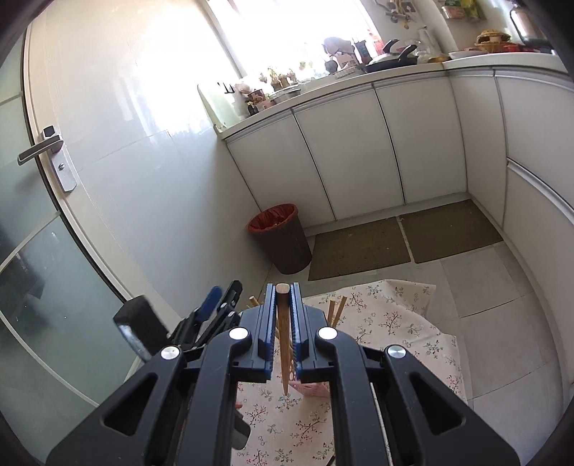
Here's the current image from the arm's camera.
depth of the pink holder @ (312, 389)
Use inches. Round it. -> About 13 inches.
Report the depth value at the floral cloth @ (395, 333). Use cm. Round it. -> About 40 centimetres.
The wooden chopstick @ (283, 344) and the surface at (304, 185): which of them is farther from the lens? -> The surface at (304, 185).
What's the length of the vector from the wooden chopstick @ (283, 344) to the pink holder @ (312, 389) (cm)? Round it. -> About 31 centimetres.
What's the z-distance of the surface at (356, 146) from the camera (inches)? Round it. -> About 37 inches.
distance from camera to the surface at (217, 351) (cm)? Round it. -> About 7 centimetres.
